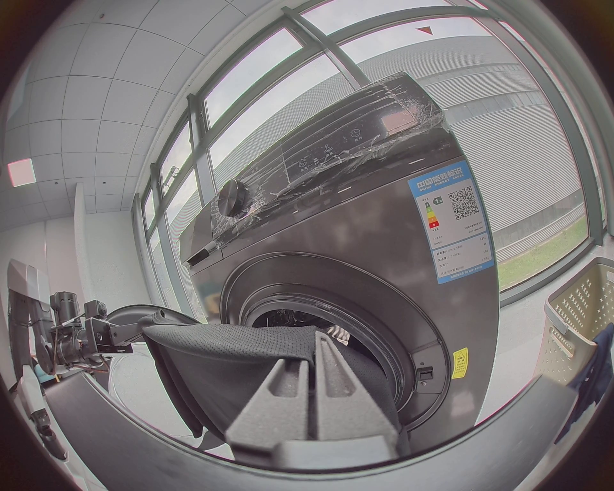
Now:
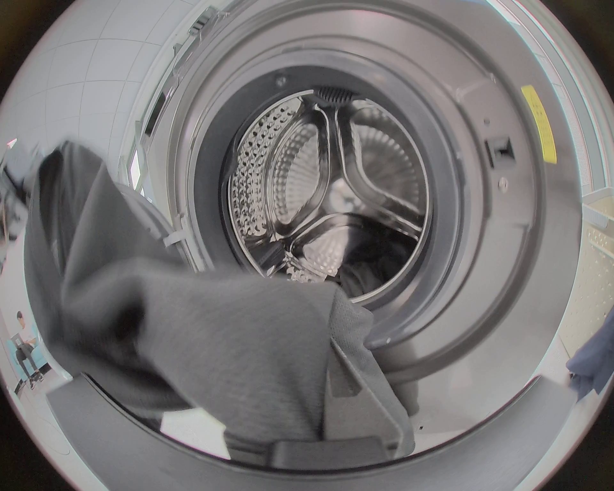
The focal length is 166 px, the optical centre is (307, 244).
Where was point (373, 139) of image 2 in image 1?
hidden
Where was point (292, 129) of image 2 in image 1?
hidden
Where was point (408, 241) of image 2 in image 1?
hidden
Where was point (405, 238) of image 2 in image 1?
hidden
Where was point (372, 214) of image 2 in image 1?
hidden
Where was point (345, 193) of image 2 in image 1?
hidden
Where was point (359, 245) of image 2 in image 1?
hidden
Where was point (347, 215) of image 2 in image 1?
hidden
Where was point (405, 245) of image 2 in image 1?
hidden
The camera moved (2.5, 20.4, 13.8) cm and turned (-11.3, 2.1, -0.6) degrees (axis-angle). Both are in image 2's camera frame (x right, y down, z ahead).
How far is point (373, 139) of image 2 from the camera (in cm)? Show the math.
Match in image 1: hidden, so can't triangulate
Depth by eye ≈ 33.6 cm
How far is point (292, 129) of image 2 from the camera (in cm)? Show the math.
Match in image 1: hidden, so can't triangulate
Depth by eye ≈ 41.1 cm
